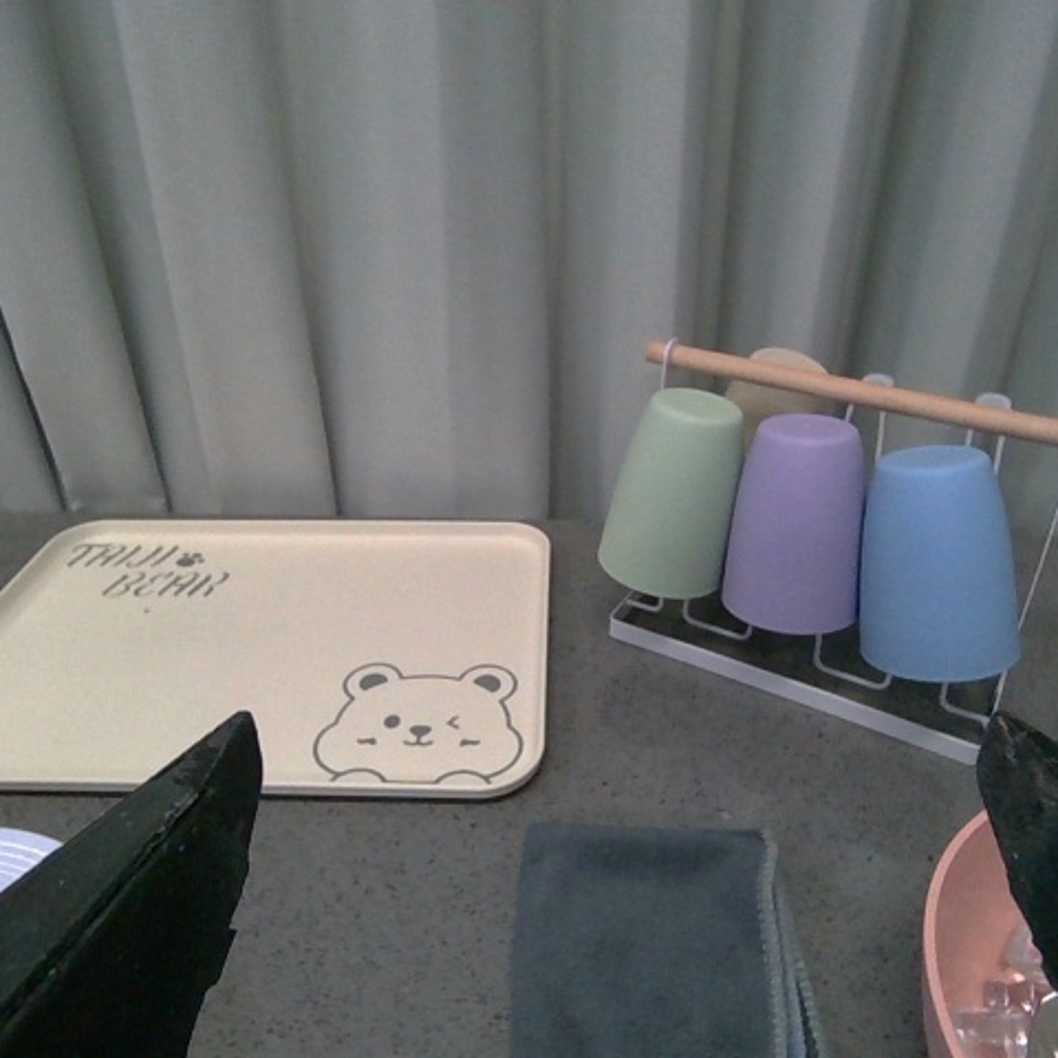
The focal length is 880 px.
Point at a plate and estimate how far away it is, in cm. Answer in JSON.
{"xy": [382, 644], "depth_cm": 56.8}
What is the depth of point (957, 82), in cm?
56.6
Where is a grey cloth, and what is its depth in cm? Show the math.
Pixel: (655, 948)
Opposite edges: (514, 941), (794, 941)
Span in the image = 794 - 514 = 280 px
Actual span ≈ 11.9 cm
Distance from the camera = focal length · actual span / span in the image = 880 · 11.9 / 280 = 37.4 cm
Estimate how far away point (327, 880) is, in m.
0.412
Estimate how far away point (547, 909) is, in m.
0.391
